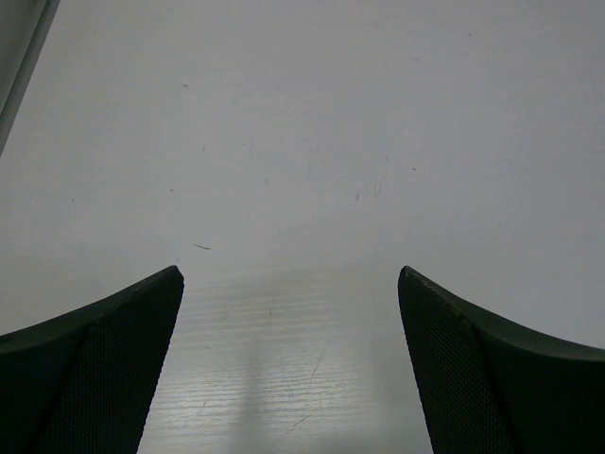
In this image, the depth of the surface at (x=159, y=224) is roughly 0.26 m.
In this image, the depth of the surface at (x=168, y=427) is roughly 0.20 m.
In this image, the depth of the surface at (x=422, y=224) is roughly 0.25 m.
